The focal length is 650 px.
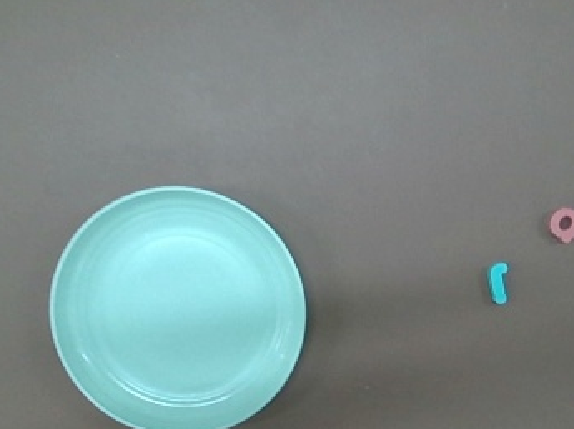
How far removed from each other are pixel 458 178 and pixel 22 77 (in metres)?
0.351

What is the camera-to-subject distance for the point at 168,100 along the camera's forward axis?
1.685 feet

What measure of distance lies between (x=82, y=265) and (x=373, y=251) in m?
0.230

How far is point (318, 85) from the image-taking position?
0.516m

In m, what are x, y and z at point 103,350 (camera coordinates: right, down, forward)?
(-0.147, 0.109, 0.506)

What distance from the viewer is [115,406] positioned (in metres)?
0.495

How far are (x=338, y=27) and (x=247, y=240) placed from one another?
0.179m

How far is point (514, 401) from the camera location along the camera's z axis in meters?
0.527

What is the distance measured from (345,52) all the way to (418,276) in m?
0.186

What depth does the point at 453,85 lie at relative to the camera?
519 millimetres

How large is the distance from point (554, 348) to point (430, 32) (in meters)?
0.275

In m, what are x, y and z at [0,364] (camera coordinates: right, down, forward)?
(-0.235, 0.124, 0.516)

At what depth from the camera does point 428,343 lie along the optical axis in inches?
20.63

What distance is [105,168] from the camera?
51.4 centimetres

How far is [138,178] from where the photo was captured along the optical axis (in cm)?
51.5

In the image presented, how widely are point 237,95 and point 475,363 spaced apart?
290mm

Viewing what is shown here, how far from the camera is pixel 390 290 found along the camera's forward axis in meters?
0.522

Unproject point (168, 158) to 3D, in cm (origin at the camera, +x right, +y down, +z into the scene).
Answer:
(-9.3, -4.3, 51.5)
